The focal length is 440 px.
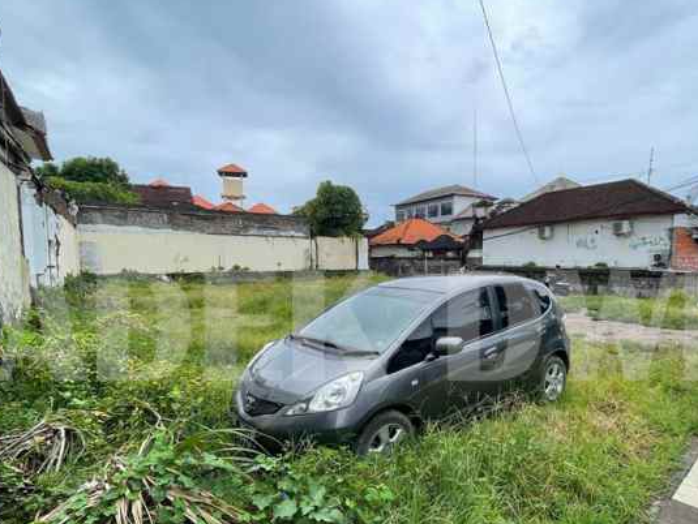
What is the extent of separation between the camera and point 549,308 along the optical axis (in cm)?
436

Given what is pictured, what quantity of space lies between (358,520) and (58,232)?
11.7m

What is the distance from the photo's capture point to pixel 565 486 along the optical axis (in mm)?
2582

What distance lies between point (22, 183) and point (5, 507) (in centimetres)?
675

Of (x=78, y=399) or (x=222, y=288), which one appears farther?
(x=222, y=288)

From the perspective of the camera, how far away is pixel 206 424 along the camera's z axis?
3.52 m

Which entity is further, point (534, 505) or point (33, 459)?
point (33, 459)

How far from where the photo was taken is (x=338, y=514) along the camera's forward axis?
80.7 inches

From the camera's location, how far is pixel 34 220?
8.51m

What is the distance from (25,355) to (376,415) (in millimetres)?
3512

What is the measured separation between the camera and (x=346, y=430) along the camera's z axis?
110 inches

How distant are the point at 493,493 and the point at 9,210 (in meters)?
7.19

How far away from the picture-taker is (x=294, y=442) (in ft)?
9.29

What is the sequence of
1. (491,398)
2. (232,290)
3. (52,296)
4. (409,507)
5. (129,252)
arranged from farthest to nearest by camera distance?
(129,252), (232,290), (52,296), (491,398), (409,507)

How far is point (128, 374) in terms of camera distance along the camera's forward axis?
4293 mm

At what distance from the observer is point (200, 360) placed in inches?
228

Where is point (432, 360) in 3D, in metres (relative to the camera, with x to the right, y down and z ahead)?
(0.66, 0.77, 3.26)

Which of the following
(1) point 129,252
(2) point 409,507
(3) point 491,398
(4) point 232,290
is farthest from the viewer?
(1) point 129,252

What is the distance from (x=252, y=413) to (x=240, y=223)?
16.9m

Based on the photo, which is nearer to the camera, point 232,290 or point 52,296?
point 52,296

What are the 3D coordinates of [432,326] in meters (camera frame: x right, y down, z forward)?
(0.69, 0.53, 3.42)

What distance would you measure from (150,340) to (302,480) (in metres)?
5.04

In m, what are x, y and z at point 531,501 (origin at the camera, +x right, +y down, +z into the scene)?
(1.11, 1.46, 2.44)
